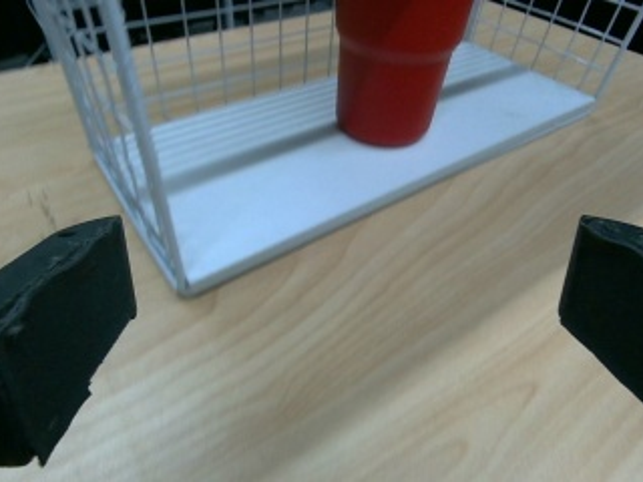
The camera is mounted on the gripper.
Range to the cup @ (398, 69), in mm? Reply in plain English. -> Somewhere near 272 millimeters.
Estimate, in the real 3D scene, the distance from the spot at pixel (31, 213) to the cup @ (398, 69). (Unit: mm) Reply in plain English. -> Close to 248 millimeters.
Farther one, the spot at pixel (555, 332) or the spot at pixel (557, 165)? Reply in plain English. -> I think the spot at pixel (557, 165).
If I'm looking through this camera, how far away is the spot at pixel (372, 163), in mm? Reply in plain English. -> It's roughly 303 millimeters from the lens.
